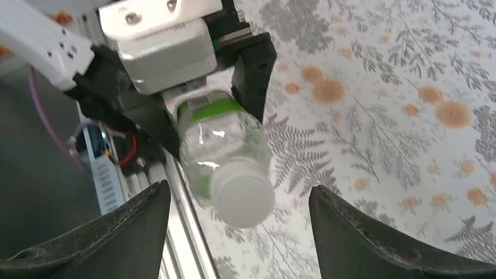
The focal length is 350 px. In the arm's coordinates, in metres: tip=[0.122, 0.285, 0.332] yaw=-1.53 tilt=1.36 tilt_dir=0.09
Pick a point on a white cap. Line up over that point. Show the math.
White cap: at (243, 198)
Going straight down, the gripper lands at: (255, 215)
Offset right in the image ≈ -0.005 m
Offset up in the image ≈ 0.008 m
Image right, in the arm's axes = (cos(yaw), sin(yaw)) = (cos(-1.53), sin(-1.53)) = (0.041, -0.999)
Image up, in the arm's axes = (-sin(yaw), cos(yaw)) = (0.999, 0.041)
Move = offset right * image right + offset up * image up = -0.005 * (0.041, -0.999) + 0.008 * (0.999, 0.041) = (0.008, 0.005) m
New position = tip + move = (0.122, 0.285) + (0.008, 0.005) = (0.130, 0.290) m
Distance to move = sqrt(0.008^2 + 0.005^2) = 0.009 m
Lined up before the move (within 0.02 m)? 0.009 < 0.02, so yes
